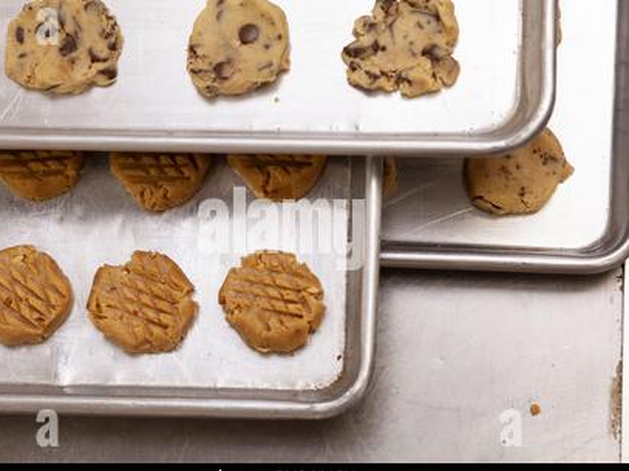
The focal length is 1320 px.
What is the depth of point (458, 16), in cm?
92.0
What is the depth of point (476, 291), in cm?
97.3
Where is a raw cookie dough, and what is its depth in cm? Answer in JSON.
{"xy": [142, 303], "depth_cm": 91.5}
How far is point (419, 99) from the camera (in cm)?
89.8
